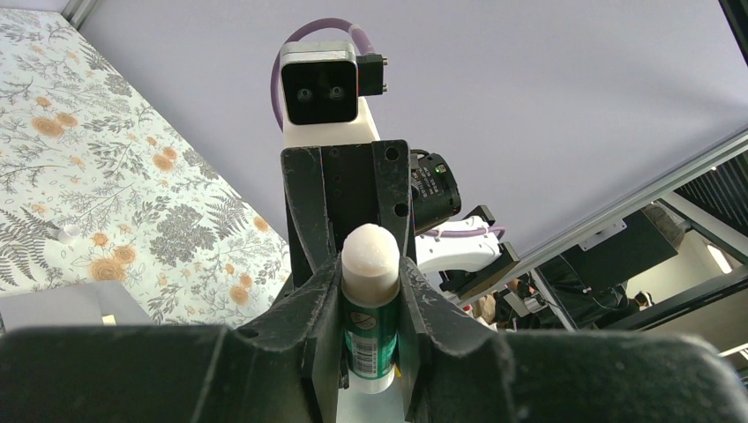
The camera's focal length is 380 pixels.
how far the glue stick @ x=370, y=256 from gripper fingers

4.2 centimetres in a straight line.

